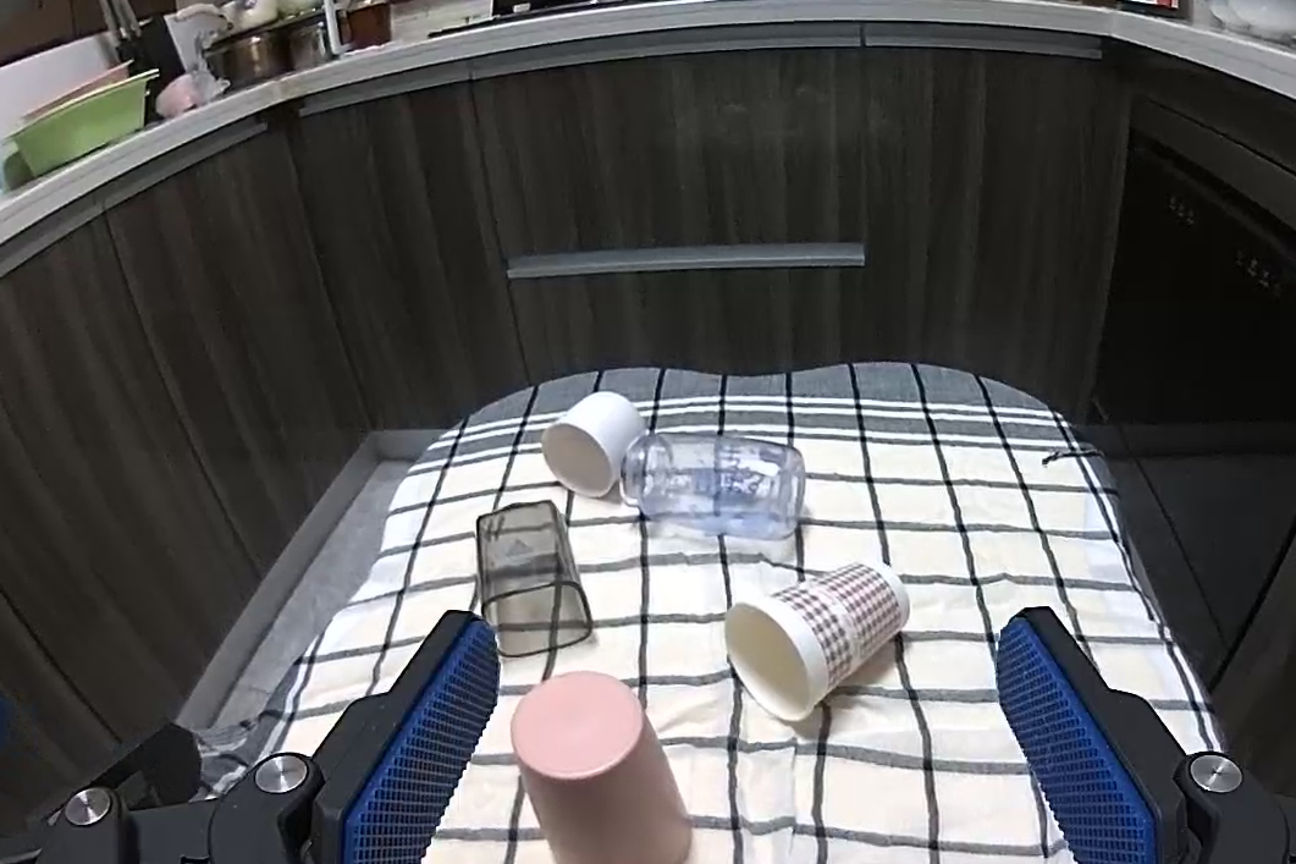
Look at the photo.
Seen from the camera, in which direction would pushing the patterned paper cup at (814, 636) sideways first bring it nearer to the white cup at (593, 444): right or left? Answer: left
If image x increased to the left instead, would the x of the patterned paper cup at (814, 636) minus the x of the white cup at (593, 444) be positive or negative? Answer: negative
If the camera's view of one object were obstructed by the other after lining them up, which would be doing the obstructing, the white cup at (593, 444) or the pink cup at (600, 796)? Answer: the pink cup
